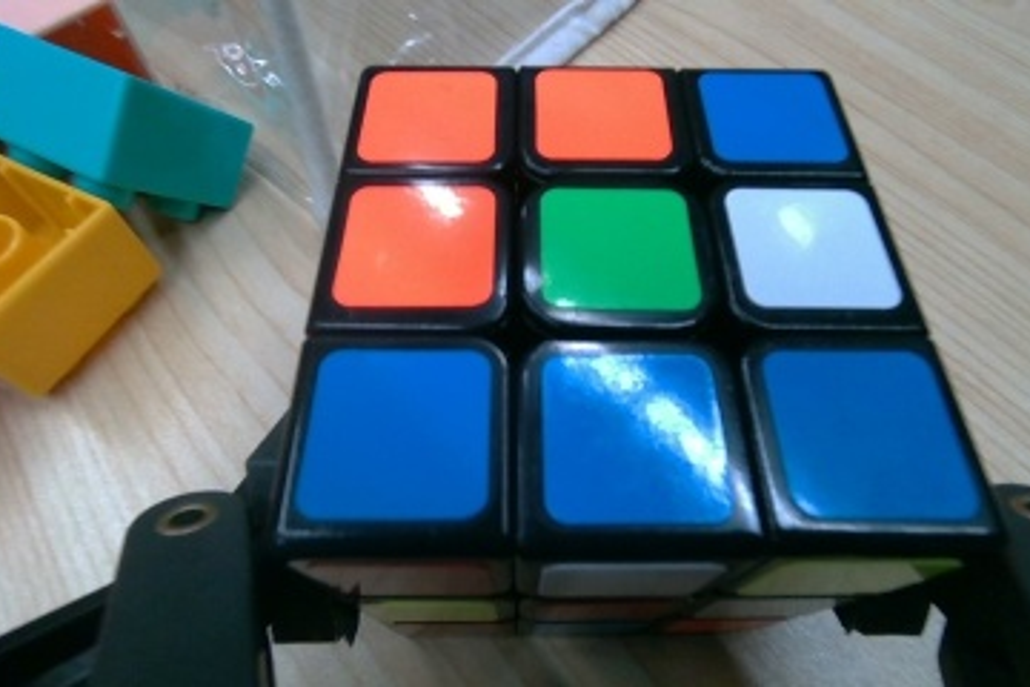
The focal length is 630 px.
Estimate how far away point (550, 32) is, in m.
0.165
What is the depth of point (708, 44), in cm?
16.5
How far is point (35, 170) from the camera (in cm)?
11.4
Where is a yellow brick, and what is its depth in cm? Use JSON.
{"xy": [15, 287], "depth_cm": 9.6}
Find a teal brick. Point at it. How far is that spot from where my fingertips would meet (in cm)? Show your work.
Where the fingertips would meet: pixel (572, 380), depth ≈ 11.2 cm
Teal brick: pixel (101, 130), depth ≈ 10.4 cm
Forward = object depth - fingertip depth = 10.4 - 11.2 = -0.8 cm
Right of the fingertips ≈ -8.0 cm
Down from the fingertips ≈ -4.3 cm
Straight-line distance = sqrt(forward^2 + right^2 + down^2) = sqrt((-0.8)^2 + (-8.0)^2 + (-4.3)^2) = 9.1 cm
